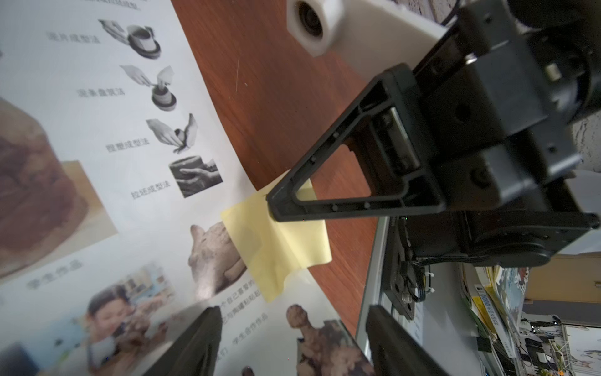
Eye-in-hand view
What's the forward offset of the used sticky note located at (283, 247) from the fingertips along the tool axis? -> 3.9 centimeters
For this frame, decide whether the end effector is aligned with the used sticky note located at (283, 247) to within 2 centimeters. -> Yep
